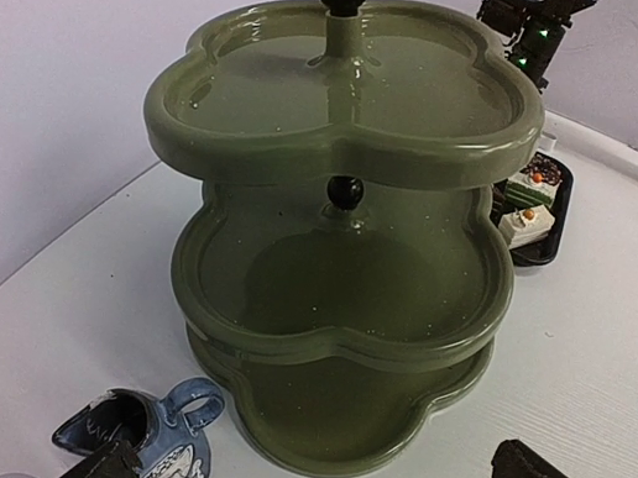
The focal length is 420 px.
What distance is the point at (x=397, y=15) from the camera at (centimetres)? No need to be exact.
That's 24 centimeters.
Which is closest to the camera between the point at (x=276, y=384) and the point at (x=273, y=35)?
The point at (x=273, y=35) is in front.
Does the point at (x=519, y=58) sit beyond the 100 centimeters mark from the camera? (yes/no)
No.
